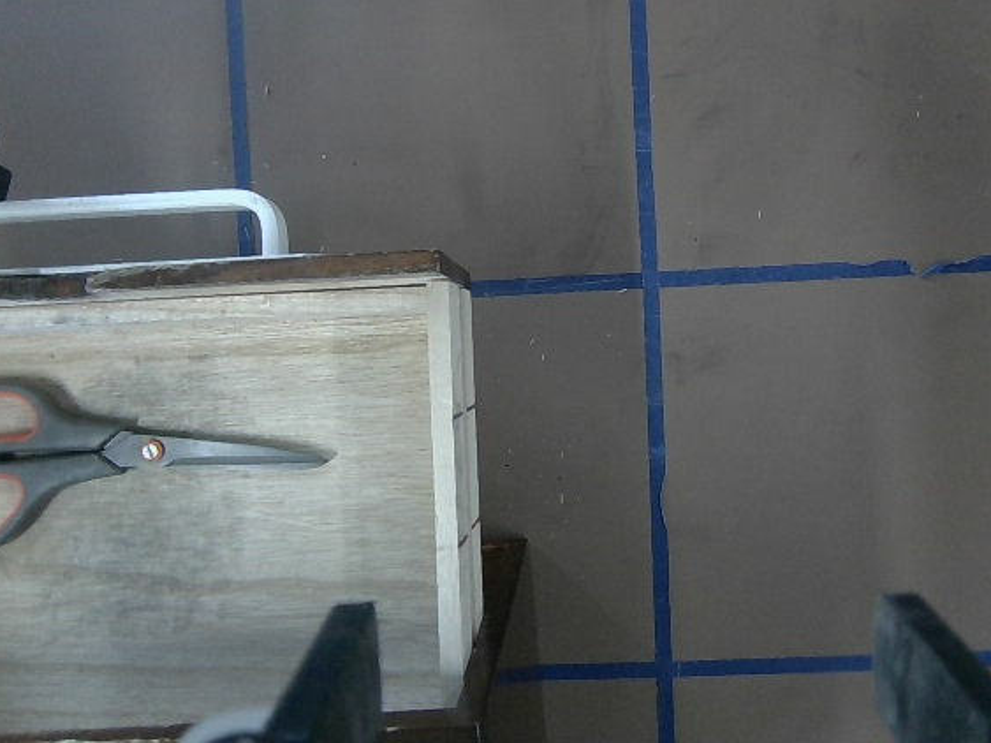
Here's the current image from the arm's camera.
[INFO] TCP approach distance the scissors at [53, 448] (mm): 212
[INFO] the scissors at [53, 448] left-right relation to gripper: left
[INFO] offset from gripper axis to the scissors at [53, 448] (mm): left 248, then down 22
